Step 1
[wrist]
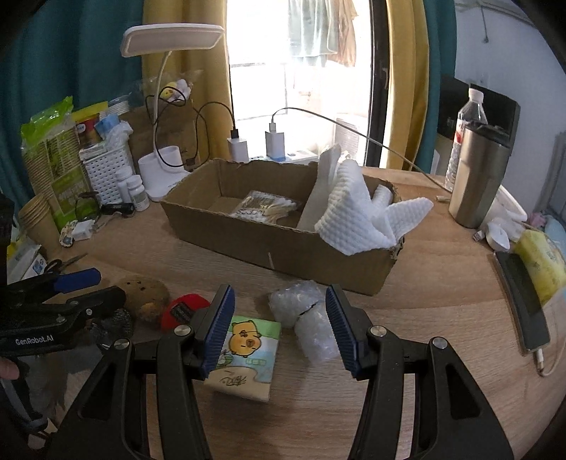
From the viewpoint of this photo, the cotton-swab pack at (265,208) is 254 mm away.
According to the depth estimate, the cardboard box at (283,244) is 188 mm from the camera.
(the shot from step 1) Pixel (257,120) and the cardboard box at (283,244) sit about 2038 mm from each other.
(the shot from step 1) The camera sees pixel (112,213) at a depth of 330 mm.
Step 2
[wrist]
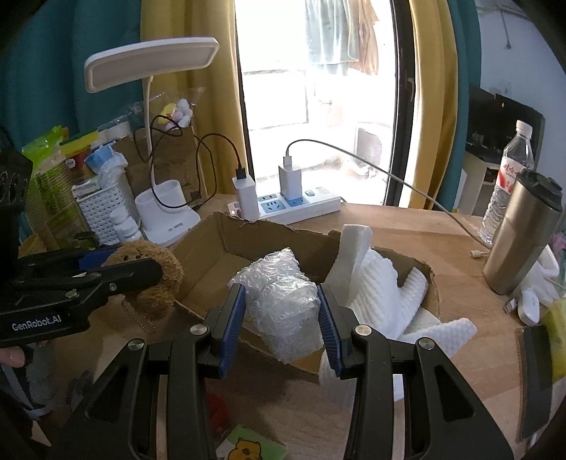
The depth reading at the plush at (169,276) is 140 mm.
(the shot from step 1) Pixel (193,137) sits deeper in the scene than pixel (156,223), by 121 mm.
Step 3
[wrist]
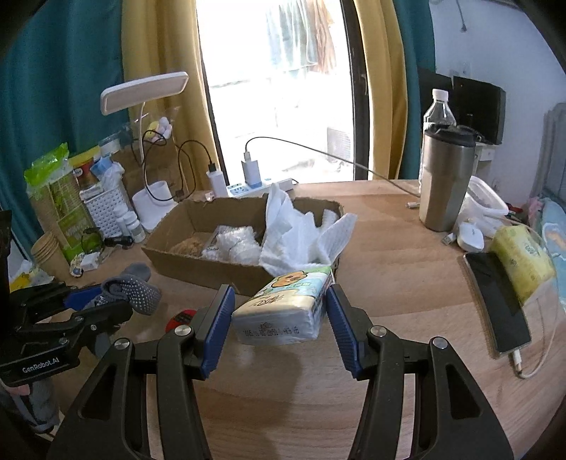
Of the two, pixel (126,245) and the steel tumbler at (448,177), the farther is pixel (126,245).
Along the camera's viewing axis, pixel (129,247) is 378 mm out.
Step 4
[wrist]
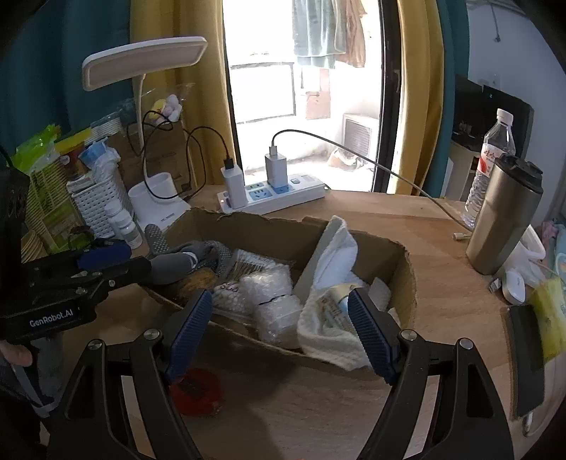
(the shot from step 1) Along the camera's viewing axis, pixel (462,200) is 249 mm out.
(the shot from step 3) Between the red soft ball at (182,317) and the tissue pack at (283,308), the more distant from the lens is the red soft ball.
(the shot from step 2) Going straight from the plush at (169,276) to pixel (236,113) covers 415 mm.
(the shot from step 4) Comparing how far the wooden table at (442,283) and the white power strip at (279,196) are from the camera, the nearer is the wooden table.
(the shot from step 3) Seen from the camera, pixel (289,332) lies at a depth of 98 mm.
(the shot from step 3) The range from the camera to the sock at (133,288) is 147 mm.
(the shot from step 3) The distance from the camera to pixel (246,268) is 204 mm.
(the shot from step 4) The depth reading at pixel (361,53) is 1043 mm.
